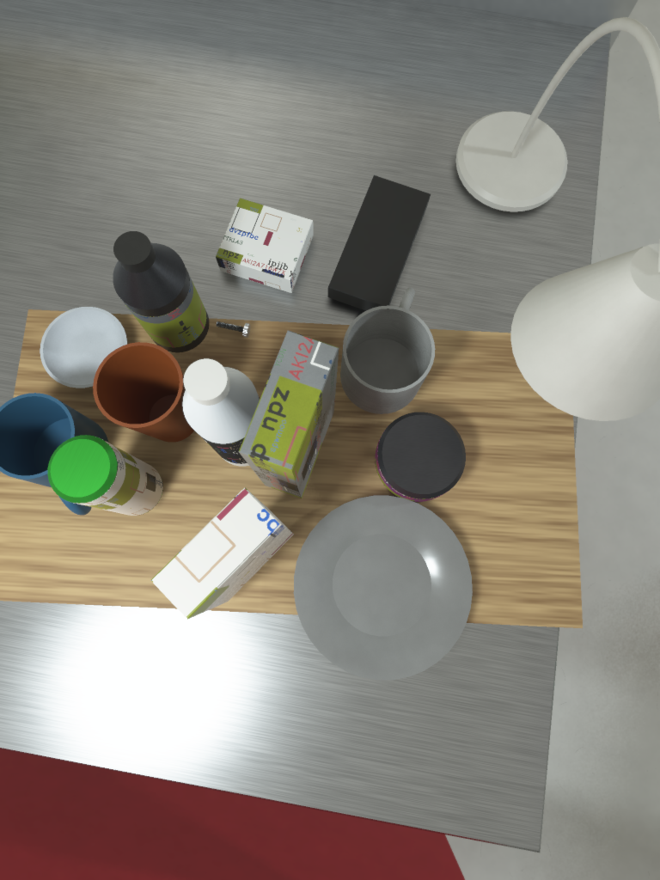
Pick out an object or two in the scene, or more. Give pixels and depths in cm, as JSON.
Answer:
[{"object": "mug", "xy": [386, 357], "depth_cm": 58.4}]

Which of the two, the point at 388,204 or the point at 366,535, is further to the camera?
the point at 388,204

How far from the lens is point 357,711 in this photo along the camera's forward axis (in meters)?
0.517

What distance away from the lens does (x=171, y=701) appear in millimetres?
516

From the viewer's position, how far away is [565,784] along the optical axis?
1215mm

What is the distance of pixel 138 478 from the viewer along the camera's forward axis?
480mm

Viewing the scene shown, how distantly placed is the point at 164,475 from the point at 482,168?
0.478 m

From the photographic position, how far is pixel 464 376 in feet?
1.920

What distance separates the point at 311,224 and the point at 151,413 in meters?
0.258

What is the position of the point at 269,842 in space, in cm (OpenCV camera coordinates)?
(-7.6, 50.7, 70.4)

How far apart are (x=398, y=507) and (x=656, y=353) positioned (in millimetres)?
266

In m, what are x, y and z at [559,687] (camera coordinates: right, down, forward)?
(0.517, 0.557, 1.255)

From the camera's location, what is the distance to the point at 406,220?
0.596m

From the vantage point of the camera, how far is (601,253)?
1482mm

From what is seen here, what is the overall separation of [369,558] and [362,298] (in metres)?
0.263

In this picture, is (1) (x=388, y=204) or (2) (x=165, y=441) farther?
(1) (x=388, y=204)

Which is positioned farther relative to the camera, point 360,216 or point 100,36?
point 100,36

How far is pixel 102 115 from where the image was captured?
2.119 feet
